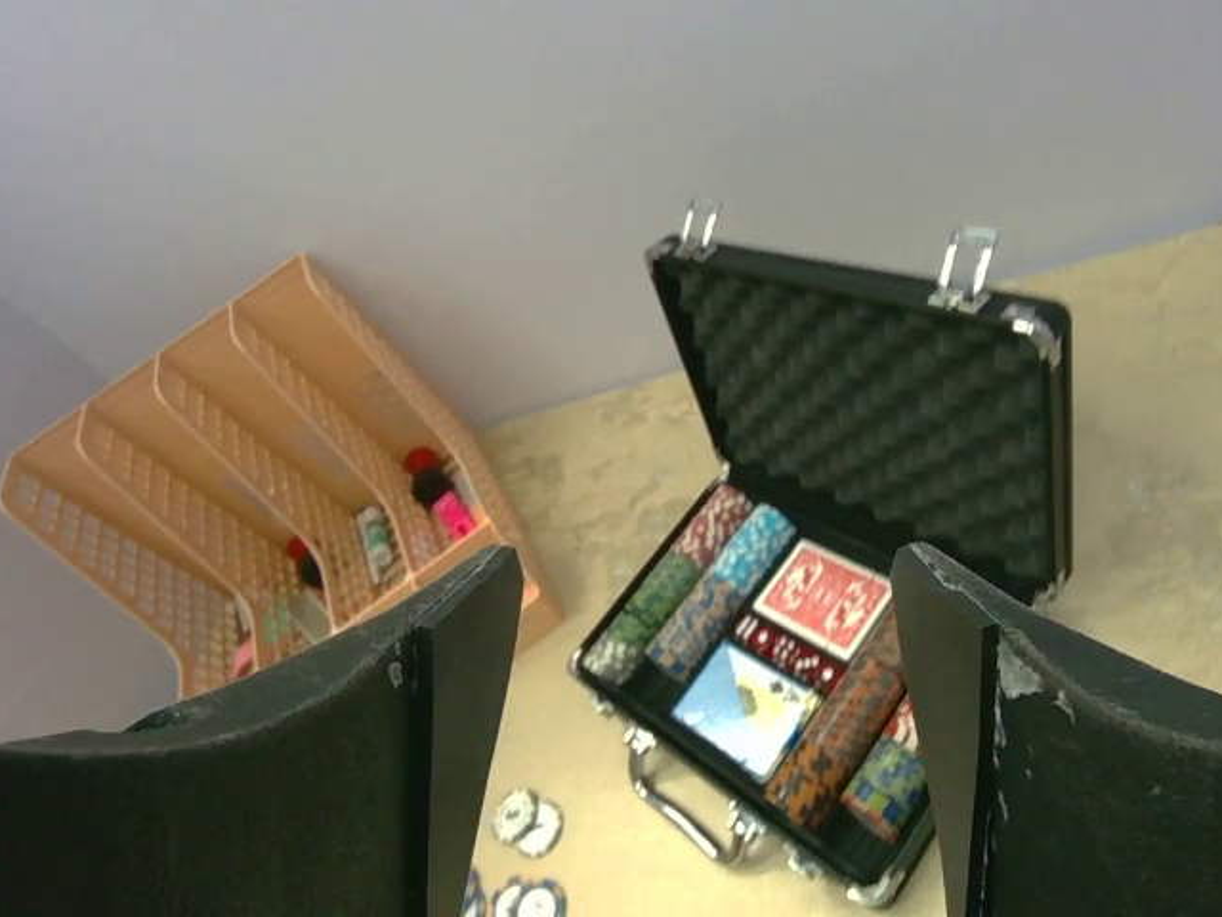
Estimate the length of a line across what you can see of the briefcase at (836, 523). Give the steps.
Real span ~ 33.8 cm
Opposite edges: (778, 836), (884, 271)
Span in pixels = sqrt((884 - 778)**2 + (836 - 271)**2) = 575 px
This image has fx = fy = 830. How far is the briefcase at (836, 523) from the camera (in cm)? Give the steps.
Distance from the camera = focal length * real span / span in pixels = 830 * 33.8 / 575 = 48.8 cm
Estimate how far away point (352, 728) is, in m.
0.080
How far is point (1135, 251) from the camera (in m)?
0.714
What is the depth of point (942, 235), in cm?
73.5
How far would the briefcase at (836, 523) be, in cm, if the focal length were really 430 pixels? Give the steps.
Distance from the camera = focal length * real span / span in pixels = 430 * 33.8 / 575 = 25.3 cm
